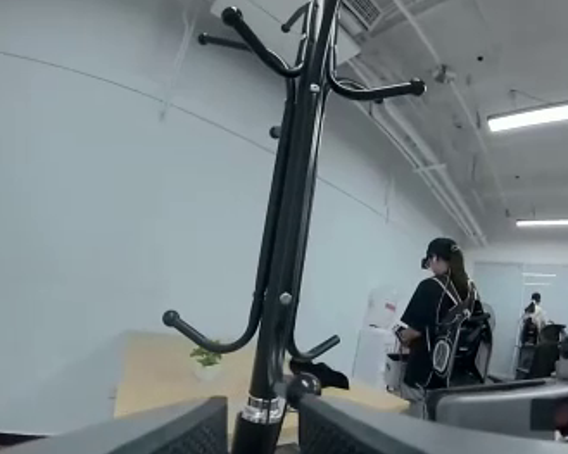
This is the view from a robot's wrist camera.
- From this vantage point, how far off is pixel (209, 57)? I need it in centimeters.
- Roughly 169.0 cm from the viewpoint.
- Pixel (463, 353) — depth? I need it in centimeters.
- That's 113.0 cm.
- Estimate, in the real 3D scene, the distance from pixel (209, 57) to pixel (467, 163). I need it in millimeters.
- The distance is about 3905 mm.
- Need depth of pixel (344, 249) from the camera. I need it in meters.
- It's about 2.435 m away.
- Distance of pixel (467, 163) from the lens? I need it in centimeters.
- 371.9 cm or so.
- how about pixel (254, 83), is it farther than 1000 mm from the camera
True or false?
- True
